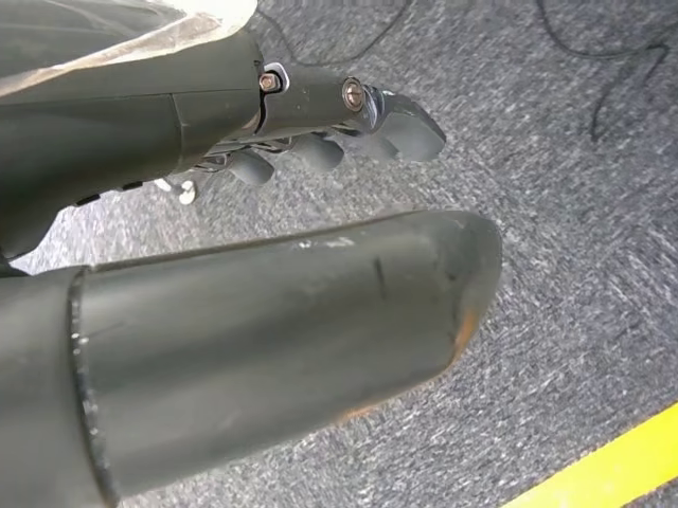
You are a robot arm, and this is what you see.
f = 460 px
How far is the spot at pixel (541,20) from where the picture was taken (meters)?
~0.713 meters
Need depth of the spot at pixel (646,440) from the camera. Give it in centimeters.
~58.1 centimeters
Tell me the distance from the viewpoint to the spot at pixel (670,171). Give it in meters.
~0.607 meters
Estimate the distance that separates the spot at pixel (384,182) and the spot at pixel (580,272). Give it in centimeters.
~33.9 centimeters
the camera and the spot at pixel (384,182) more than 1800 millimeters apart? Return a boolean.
false
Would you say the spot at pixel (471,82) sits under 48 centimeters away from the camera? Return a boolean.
false
